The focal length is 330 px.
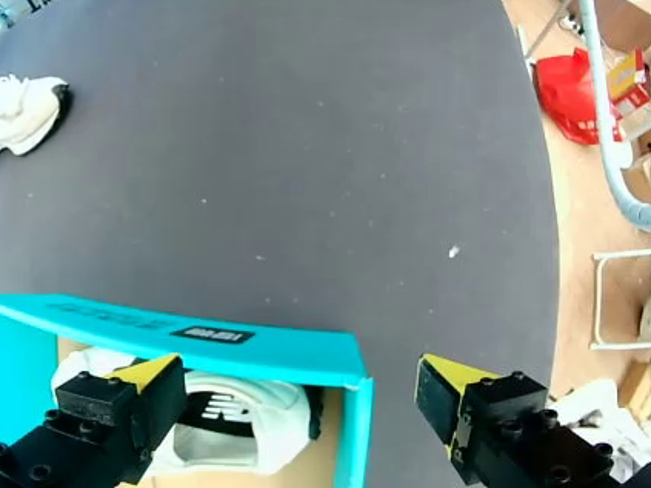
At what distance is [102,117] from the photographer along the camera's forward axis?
0.336 m

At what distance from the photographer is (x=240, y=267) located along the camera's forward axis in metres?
0.307

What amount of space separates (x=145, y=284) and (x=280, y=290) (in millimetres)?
149

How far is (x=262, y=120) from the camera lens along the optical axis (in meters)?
0.325

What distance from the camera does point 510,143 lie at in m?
0.315

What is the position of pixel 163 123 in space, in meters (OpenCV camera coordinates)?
(-0.188, -0.141, 0.329)

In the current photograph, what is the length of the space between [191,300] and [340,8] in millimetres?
398

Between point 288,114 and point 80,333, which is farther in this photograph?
point 288,114

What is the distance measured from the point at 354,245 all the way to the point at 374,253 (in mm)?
20

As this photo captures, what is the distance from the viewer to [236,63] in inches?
13.22

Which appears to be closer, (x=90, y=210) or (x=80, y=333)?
(x=80, y=333)

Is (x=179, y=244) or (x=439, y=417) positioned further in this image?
(x=179, y=244)

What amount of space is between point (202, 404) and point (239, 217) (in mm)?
181

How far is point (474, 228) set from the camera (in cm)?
30.6

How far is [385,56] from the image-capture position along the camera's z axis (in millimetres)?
331

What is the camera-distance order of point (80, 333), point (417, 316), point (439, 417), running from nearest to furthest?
1. point (439, 417)
2. point (80, 333)
3. point (417, 316)

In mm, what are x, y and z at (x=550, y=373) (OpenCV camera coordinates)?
(258, 147, 285)

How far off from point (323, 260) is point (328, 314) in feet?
0.167

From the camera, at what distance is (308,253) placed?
0.307m

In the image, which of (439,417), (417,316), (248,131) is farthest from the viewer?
(248,131)

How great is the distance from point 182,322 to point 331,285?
14.1 centimetres

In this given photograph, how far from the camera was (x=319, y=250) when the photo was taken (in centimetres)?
30.7

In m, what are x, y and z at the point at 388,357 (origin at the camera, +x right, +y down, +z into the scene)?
(0.061, 0.108, 0.293)
